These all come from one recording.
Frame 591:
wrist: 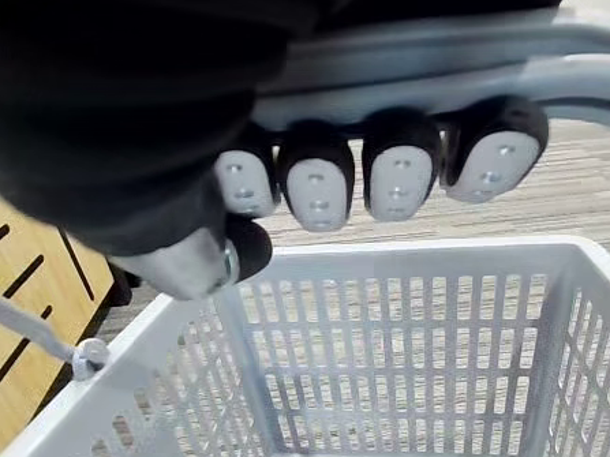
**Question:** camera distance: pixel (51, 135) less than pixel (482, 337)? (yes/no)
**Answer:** Yes.

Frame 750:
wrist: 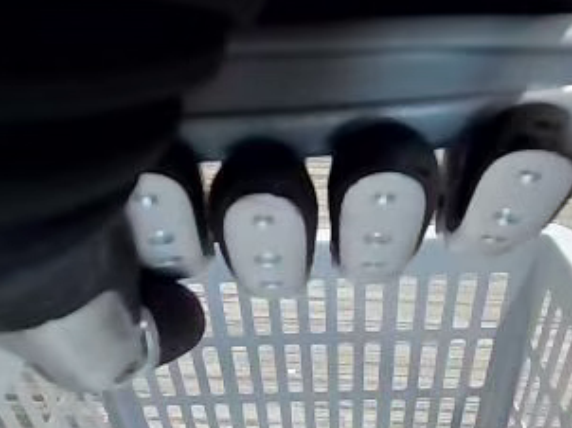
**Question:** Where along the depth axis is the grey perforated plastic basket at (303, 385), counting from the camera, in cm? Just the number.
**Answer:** 32.4

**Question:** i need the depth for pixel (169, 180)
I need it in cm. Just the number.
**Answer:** 8.7

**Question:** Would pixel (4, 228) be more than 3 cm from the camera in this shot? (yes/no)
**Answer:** Yes.

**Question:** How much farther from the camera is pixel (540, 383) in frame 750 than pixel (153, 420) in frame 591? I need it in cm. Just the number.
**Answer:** 4.8

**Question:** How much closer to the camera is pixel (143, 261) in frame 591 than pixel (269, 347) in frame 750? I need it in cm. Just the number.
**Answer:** 22.5

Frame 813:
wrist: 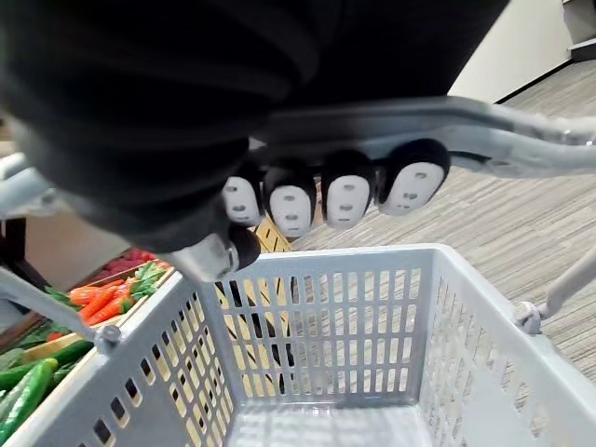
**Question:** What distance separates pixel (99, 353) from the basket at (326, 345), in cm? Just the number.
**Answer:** 24.0

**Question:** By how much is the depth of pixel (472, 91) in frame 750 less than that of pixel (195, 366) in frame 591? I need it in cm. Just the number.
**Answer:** 18.4

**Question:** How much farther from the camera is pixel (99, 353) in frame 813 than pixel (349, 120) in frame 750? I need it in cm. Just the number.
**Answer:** 8.6

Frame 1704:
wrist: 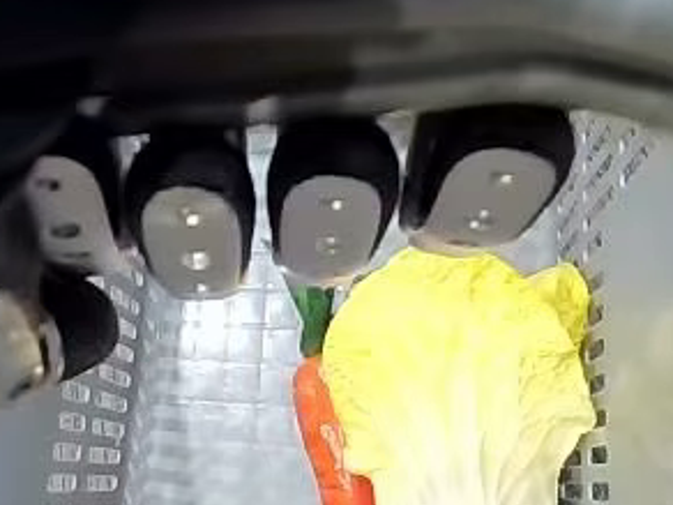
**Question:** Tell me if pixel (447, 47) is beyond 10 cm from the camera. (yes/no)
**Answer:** No.

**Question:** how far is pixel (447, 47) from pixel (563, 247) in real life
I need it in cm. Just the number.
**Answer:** 25.9

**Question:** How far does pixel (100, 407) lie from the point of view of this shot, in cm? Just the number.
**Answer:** 32.2

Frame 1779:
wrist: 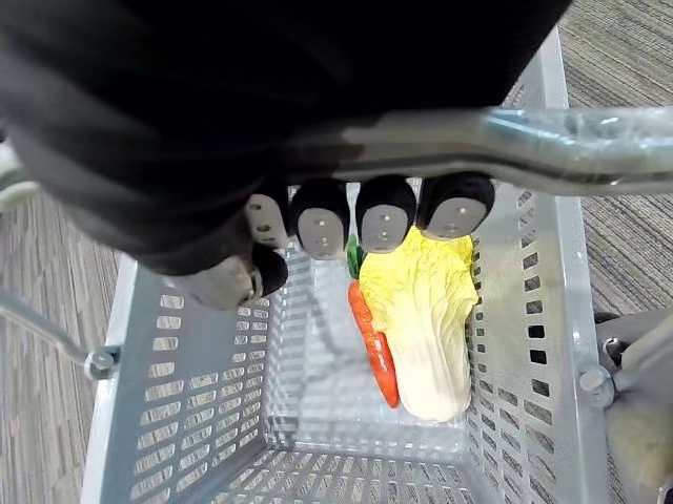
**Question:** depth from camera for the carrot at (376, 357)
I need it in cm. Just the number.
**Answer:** 31.0

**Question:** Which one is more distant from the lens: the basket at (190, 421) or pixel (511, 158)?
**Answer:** basket at (190, 421)

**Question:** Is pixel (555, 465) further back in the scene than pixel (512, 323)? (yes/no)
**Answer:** No.

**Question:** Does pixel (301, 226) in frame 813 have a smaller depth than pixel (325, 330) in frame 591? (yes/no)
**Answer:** Yes.

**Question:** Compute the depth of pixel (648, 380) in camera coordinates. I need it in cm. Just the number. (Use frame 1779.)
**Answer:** 11.3

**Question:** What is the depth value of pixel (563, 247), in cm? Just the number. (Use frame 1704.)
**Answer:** 31.7

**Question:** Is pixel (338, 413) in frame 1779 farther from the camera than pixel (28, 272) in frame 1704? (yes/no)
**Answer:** Yes.

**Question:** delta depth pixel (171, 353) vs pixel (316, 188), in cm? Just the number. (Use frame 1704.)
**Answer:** 28.1

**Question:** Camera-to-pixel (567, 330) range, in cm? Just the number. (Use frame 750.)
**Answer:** 24.4

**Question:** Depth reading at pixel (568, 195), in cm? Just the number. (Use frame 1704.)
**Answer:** 31.5

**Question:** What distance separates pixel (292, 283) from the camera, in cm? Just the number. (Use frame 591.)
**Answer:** 29.5

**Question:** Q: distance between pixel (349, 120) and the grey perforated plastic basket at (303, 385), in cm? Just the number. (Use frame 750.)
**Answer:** 26.3

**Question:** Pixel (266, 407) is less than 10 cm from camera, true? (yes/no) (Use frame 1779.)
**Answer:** No.

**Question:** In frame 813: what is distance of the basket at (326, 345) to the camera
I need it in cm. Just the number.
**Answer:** 34.0

